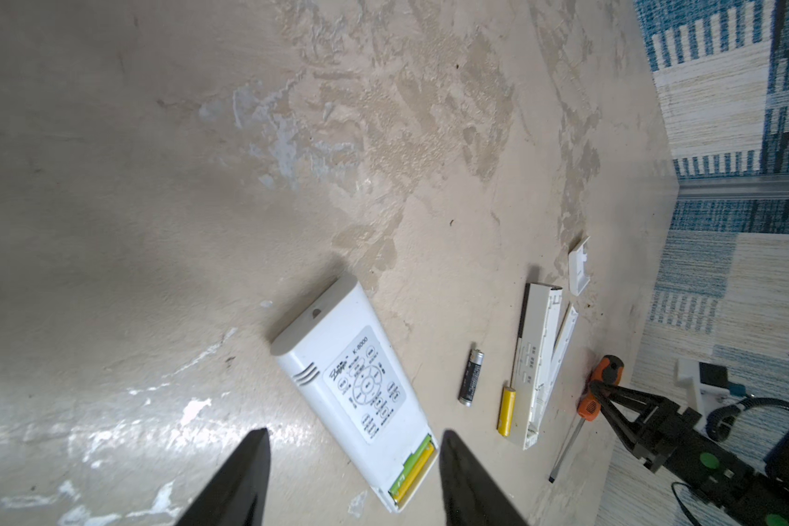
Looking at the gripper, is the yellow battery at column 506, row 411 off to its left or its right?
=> Right for the yellow battery at column 506, row 411.
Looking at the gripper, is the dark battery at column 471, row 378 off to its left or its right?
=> Right for the dark battery at column 471, row 378.
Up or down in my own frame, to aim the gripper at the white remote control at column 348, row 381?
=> Go down.
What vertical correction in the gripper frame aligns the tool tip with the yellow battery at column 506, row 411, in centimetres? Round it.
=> Move 16 centimetres down.
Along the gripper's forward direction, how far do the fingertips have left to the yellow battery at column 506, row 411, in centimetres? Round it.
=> Approx. 15 centimetres.
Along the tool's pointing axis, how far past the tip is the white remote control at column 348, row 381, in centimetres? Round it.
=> About 6 centimetres along the axis.
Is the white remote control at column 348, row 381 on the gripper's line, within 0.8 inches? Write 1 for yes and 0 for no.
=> 0
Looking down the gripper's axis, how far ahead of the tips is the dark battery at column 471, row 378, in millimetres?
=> 128 millimetres in the pointing direction.
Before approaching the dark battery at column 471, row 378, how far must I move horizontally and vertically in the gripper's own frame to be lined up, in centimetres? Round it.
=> You'd move 10 centimetres right and 10 centimetres down.
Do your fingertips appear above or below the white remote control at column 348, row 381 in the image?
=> The fingertips appear below the white remote control at column 348, row 381 in the image.
